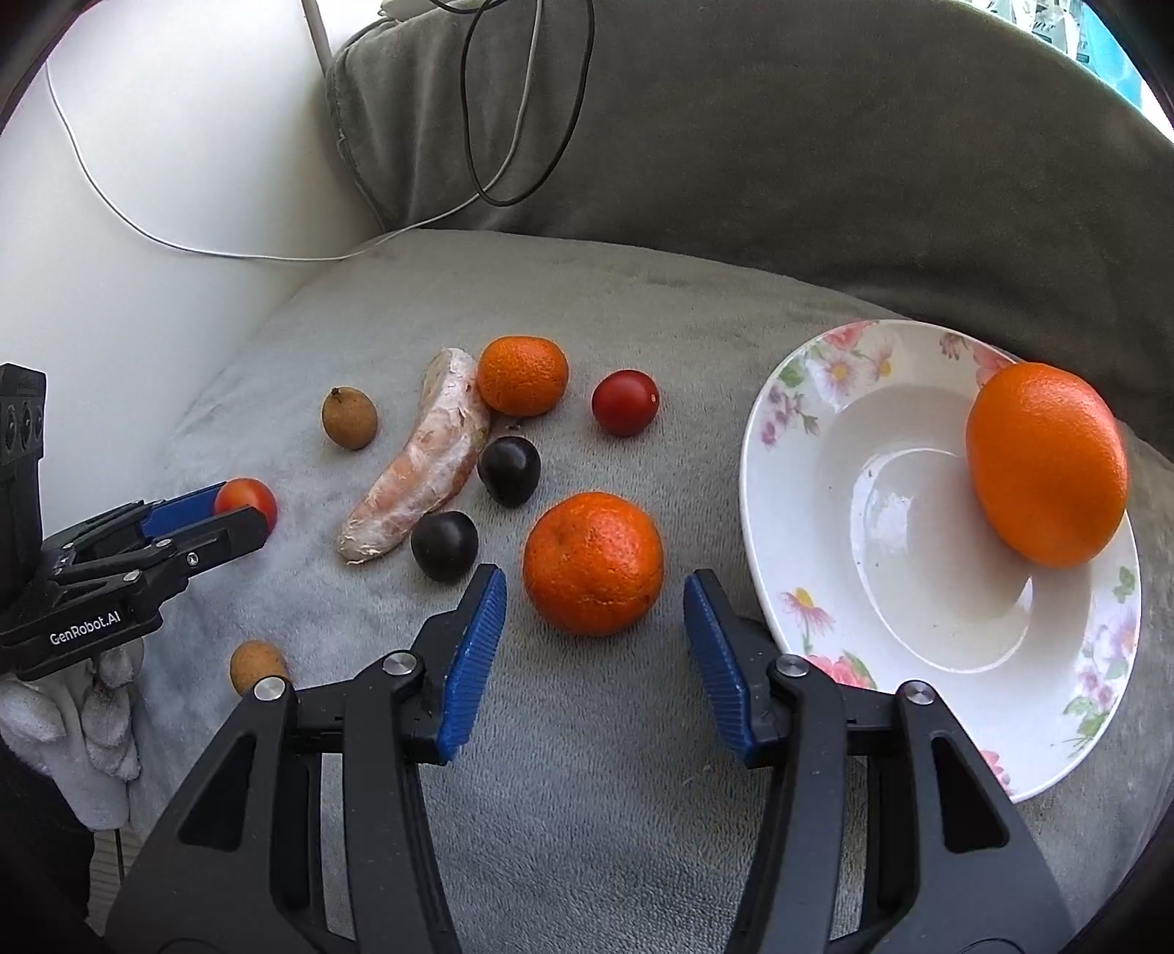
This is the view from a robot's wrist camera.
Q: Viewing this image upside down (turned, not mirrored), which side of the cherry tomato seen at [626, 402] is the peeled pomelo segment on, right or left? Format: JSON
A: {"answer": "right"}
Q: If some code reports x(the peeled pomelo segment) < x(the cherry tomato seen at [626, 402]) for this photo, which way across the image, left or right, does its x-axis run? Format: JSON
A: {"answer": "right"}
